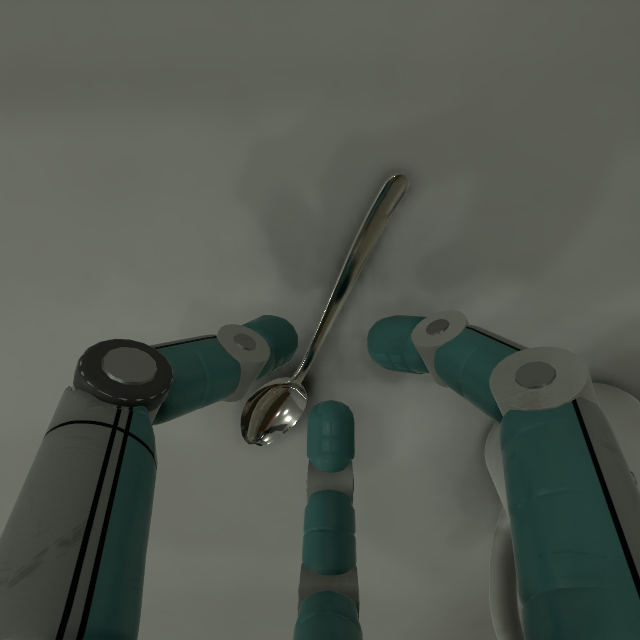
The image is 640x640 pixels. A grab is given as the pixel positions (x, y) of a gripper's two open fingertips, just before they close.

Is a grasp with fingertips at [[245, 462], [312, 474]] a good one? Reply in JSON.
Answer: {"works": false, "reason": "misses"}

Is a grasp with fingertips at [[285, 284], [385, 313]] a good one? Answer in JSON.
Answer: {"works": true}

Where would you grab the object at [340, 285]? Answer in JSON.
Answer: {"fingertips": [[287, 321], [349, 342]]}

